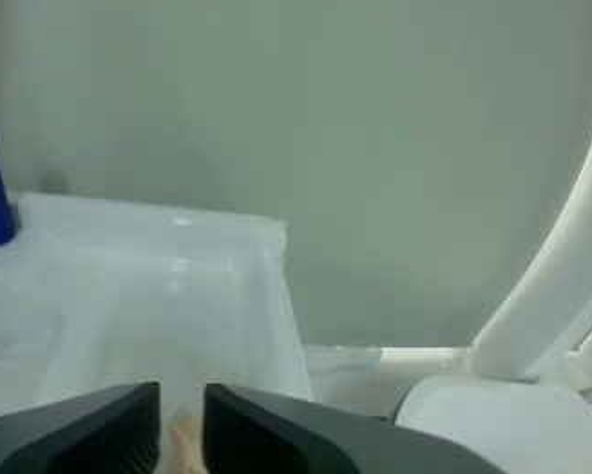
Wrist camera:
Looking through the camera, pixel (257, 26) is about 316 millimetres away.
Seen from the camera, pixel (134, 331) lies at a depth of 209 millimetres.
Of the two, pixel (192, 301) and pixel (136, 105), the farther is pixel (136, 105).
